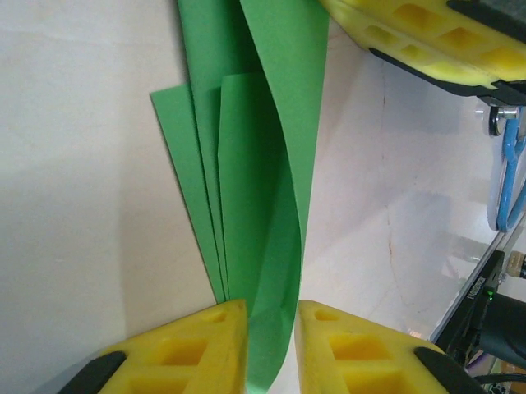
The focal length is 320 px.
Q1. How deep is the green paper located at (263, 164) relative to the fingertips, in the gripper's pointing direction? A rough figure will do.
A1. ~1 centimetre

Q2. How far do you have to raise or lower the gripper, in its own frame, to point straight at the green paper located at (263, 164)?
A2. Up by 43 millimetres

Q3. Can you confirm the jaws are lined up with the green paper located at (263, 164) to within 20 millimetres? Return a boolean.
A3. False

